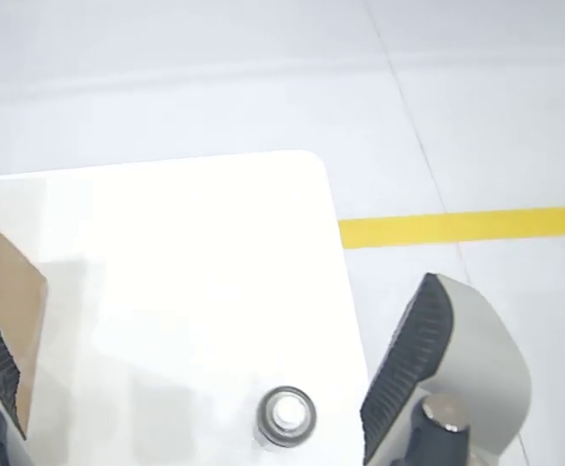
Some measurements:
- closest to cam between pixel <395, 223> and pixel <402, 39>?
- Pixel <395, 223>
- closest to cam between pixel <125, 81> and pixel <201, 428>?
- Pixel <201, 428>
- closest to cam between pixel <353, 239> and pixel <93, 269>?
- Pixel <93, 269>
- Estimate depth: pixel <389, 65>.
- 1.60 m
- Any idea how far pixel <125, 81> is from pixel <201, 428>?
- 1.38 m
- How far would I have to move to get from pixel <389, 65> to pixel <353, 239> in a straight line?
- 0.77 m
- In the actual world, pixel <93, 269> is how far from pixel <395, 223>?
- 0.95 m
